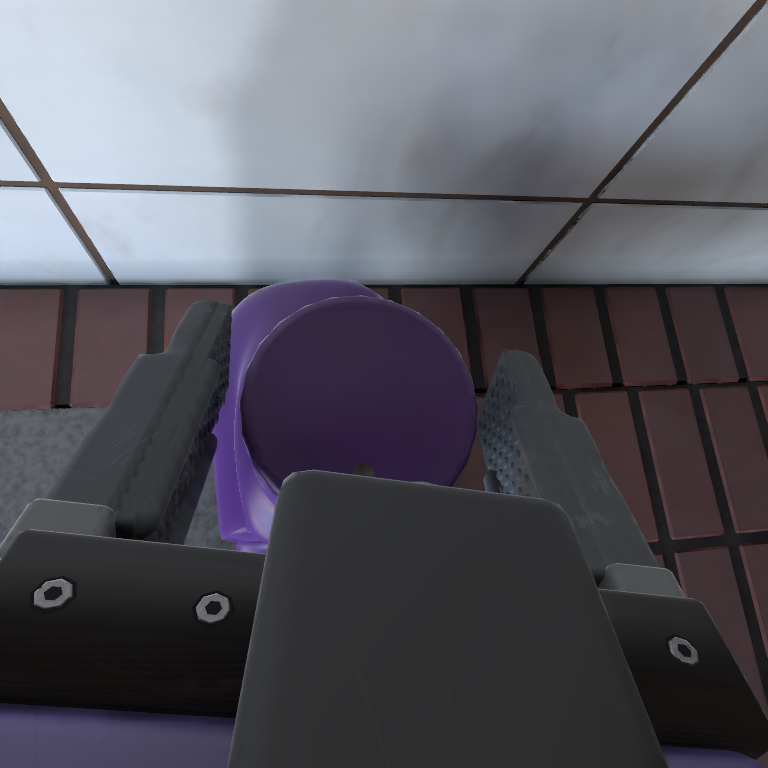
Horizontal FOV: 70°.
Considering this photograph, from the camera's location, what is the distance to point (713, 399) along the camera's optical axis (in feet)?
1.572

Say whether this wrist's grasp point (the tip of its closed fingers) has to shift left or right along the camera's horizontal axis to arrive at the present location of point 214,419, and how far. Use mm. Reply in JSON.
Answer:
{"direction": "left", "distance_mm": 38}

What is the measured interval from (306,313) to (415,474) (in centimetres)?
4.6

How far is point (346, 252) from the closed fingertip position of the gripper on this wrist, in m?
0.270

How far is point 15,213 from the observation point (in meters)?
0.332

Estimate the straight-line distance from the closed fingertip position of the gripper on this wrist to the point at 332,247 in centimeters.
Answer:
26.4

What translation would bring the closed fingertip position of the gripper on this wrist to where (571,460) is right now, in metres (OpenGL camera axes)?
(0.046, -0.021, 0.041)

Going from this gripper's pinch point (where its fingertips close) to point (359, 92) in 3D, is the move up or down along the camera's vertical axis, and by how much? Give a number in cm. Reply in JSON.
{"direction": "up", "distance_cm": 13.7}

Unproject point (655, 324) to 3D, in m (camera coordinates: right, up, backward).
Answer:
(0.245, 0.054, -0.492)

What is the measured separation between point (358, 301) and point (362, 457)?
3.9 centimetres

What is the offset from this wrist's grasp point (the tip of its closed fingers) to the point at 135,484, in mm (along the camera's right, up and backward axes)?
(-35, -21, 68)

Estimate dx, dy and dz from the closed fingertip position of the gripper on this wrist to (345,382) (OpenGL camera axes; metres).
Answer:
(-0.003, -0.004, 0.030)

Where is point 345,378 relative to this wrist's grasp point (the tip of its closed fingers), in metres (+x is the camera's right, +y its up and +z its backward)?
(-0.003, -0.003, 0.030)

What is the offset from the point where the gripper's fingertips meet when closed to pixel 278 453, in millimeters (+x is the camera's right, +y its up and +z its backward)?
(-17, -20, 37)

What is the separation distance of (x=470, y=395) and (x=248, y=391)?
0.172ft

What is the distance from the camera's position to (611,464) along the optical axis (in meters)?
0.445

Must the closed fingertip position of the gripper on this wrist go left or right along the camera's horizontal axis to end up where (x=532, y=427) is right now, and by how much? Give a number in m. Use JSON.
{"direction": "right", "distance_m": 0.040}

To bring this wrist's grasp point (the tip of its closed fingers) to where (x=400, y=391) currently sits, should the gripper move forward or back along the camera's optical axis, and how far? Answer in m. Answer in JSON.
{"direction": "back", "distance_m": 0.028}

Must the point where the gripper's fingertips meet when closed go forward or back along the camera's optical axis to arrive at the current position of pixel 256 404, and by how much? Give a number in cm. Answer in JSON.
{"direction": "back", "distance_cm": 3.5}

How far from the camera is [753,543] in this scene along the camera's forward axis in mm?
447
